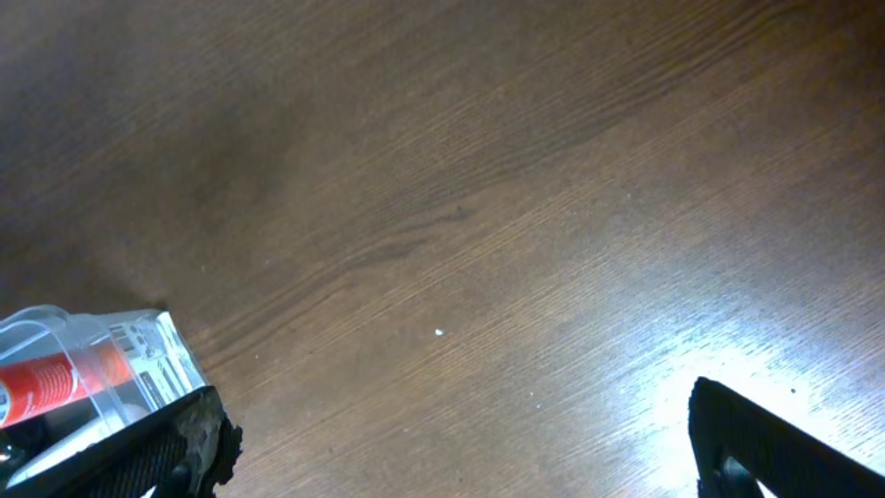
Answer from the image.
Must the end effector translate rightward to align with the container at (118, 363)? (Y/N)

N

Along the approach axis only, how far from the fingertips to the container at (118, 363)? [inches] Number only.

5.0

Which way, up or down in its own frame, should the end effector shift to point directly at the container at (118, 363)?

down

